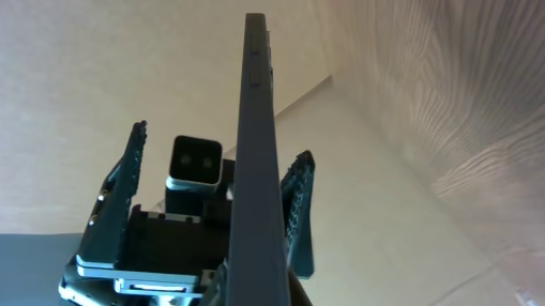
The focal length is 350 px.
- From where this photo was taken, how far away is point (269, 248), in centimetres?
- 6.9 cm.
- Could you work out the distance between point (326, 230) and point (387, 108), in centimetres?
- 39.5 cm.
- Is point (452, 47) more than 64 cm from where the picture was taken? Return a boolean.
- False
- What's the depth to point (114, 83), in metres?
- 0.517 m.
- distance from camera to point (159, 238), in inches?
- 8.7 in.
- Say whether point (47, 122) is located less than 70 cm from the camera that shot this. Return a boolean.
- True
